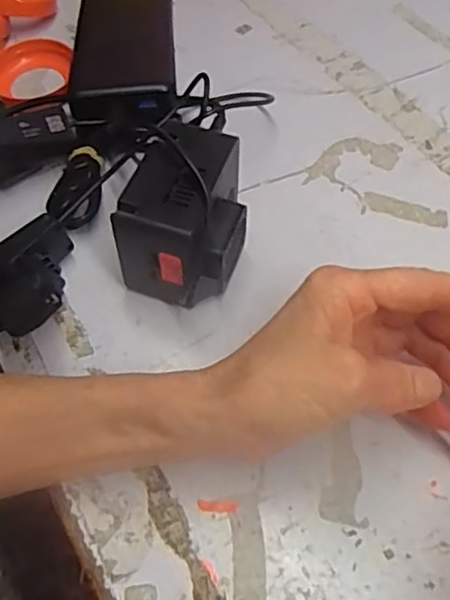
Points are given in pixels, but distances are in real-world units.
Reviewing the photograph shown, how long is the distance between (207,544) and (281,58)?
340mm

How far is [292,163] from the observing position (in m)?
0.422

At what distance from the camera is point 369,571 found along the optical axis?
0.305 metres

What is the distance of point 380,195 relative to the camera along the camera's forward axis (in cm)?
40.9

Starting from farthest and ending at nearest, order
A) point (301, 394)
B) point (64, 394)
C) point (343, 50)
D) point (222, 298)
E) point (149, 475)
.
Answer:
point (343, 50)
point (222, 298)
point (149, 475)
point (64, 394)
point (301, 394)

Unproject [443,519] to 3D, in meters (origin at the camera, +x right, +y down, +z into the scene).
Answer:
(0.099, 0.099, 0.315)

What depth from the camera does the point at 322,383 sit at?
0.261 metres

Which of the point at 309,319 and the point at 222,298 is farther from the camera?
the point at 222,298

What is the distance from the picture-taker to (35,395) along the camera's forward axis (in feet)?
0.957

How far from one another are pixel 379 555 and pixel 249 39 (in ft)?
1.216

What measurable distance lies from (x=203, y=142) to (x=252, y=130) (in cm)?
10.0

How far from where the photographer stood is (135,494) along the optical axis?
321mm

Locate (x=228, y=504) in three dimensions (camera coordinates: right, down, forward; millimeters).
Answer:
(1, 95, 317)

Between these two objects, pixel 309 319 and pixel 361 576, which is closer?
pixel 309 319

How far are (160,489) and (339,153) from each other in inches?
9.56

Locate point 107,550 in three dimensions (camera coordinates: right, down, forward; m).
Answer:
(-0.055, 0.114, 0.308)

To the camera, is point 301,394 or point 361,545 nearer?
point 301,394

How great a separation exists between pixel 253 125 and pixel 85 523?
0.881 ft

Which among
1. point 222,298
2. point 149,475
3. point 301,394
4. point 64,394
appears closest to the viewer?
point 301,394

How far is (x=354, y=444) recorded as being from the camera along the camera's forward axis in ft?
1.083

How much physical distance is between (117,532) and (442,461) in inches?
6.24

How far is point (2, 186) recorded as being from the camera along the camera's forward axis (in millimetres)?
405

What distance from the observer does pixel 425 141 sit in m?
0.430
